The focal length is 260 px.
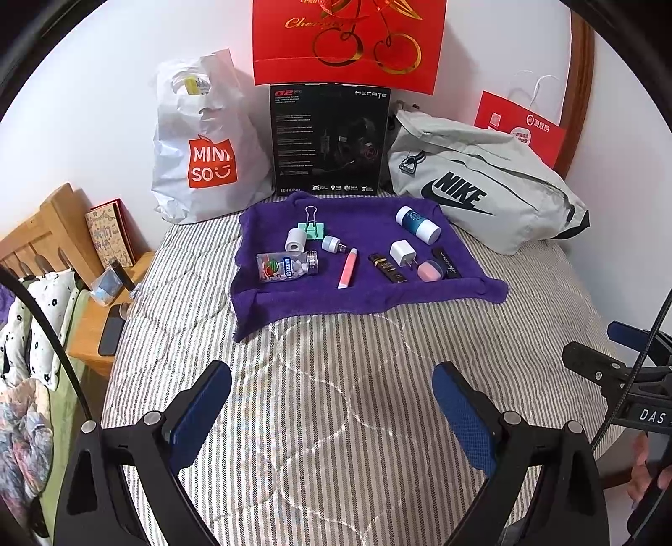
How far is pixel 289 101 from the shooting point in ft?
1.14

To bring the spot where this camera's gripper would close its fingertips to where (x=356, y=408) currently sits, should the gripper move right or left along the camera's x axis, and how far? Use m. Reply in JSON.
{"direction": "right", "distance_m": 0.025}

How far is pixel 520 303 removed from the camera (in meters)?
0.34

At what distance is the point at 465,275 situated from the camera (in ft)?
1.14

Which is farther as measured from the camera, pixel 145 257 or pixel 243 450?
pixel 145 257

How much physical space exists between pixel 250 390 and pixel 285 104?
0.44 meters

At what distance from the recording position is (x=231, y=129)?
0.31 m

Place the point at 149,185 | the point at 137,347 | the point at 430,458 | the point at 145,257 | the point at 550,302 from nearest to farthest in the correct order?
the point at 430,458, the point at 137,347, the point at 550,302, the point at 149,185, the point at 145,257

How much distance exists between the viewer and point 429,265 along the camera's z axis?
1.162 ft

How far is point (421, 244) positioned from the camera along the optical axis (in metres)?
0.41

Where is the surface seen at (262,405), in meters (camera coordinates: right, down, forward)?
(-0.074, 0.121, 0.249)

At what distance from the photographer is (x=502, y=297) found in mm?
330

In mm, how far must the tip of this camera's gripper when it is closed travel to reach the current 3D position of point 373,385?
160

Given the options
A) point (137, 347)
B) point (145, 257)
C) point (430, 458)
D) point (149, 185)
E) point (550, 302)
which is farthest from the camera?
point (145, 257)

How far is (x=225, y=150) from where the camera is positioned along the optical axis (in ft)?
1.09

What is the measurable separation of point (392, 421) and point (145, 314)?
367mm

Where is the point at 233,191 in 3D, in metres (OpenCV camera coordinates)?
(-0.175, -0.178, 0.410)

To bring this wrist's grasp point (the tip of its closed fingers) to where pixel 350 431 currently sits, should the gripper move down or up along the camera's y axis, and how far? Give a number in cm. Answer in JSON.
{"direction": "down", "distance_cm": 10.7}

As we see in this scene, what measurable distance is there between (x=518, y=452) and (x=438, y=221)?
1.417 feet

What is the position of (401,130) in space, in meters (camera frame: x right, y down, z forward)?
(0.125, -0.292, 0.391)

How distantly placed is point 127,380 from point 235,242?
282mm

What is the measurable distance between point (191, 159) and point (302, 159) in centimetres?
20.7

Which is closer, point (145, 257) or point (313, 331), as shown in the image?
point (313, 331)

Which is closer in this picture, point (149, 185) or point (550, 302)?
point (550, 302)

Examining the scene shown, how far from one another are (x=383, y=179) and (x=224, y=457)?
1.886 ft

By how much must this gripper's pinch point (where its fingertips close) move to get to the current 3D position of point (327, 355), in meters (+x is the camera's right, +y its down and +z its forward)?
(-0.005, 0.038, 0.161)

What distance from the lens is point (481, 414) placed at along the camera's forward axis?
69 millimetres
